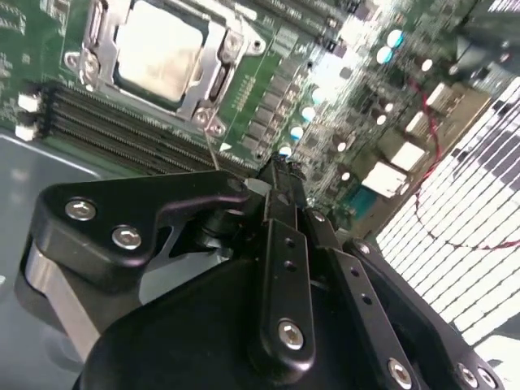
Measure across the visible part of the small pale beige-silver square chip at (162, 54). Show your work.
Actual size ≈ 4.2 cm
Endpoints: (118, 35), (191, 67)
Apparent size = √((191 − 118)² + (67 − 35)²) = 80 px
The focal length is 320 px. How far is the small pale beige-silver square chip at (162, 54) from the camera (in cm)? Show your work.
Depth = focal length × actual size / apparent size = 320 × 4.2 / 80 = 16.8 cm
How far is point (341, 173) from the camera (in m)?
0.216
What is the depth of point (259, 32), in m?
0.178
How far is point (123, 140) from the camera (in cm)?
21.3
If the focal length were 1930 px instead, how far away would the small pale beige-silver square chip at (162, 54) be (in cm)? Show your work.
Depth = focal length × actual size / apparent size = 1930 × 4.2 / 80 = 101.3 cm
